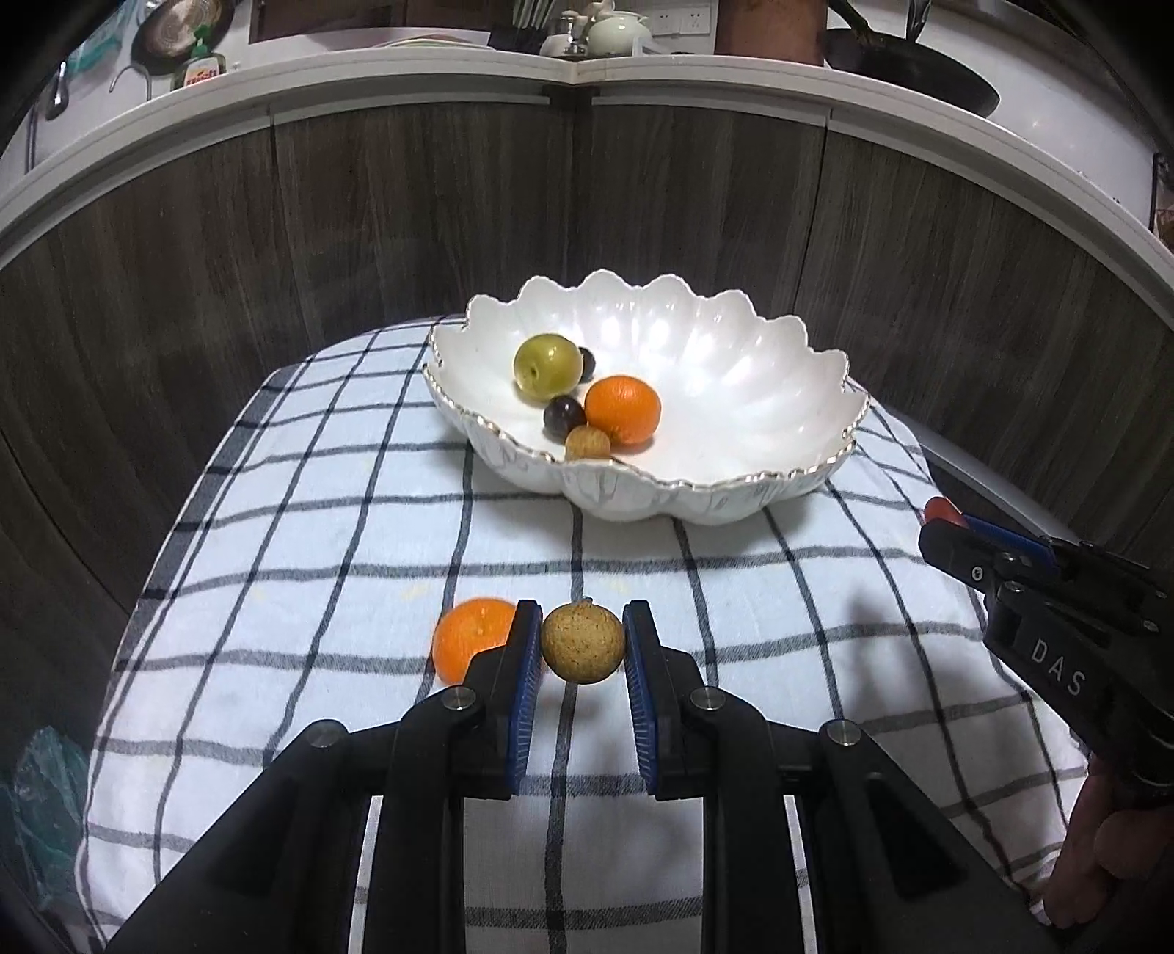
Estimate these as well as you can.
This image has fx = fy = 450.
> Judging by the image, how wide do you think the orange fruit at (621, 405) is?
4.7 cm
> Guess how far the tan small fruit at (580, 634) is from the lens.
10.5 cm
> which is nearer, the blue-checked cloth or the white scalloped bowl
the blue-checked cloth
